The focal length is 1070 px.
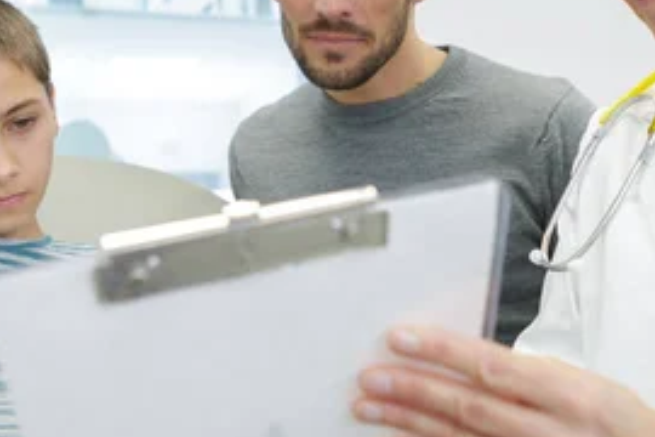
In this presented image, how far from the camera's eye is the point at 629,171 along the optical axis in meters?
1.11

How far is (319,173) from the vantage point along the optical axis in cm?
161

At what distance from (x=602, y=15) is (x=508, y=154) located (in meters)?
1.39

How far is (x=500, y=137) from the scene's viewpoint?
1.51 m

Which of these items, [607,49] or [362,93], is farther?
[607,49]

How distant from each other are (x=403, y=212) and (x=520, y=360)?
108 mm

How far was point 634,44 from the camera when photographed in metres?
2.79

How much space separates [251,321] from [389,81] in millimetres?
1052

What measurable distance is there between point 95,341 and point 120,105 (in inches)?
72.3

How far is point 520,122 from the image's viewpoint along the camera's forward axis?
1517 millimetres

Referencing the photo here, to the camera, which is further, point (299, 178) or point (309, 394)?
point (299, 178)

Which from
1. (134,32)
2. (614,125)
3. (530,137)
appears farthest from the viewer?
(134,32)

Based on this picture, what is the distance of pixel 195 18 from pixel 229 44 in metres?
0.10

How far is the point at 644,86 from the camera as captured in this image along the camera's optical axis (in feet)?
3.83

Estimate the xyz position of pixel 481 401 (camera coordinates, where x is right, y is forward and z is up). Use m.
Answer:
(0.09, 0.61, -0.10)

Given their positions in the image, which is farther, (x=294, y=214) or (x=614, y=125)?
(x=614, y=125)

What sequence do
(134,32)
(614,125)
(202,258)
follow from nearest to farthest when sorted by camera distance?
1. (202,258)
2. (614,125)
3. (134,32)

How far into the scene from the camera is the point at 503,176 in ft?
4.88

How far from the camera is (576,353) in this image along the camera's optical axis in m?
1.11

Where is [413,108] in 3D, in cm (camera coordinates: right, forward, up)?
(13, 156, 16)

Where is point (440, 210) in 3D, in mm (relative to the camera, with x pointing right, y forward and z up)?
(62, 592, 5)

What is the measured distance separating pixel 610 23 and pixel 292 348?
2371 millimetres

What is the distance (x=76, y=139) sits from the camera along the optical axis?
2.31 metres
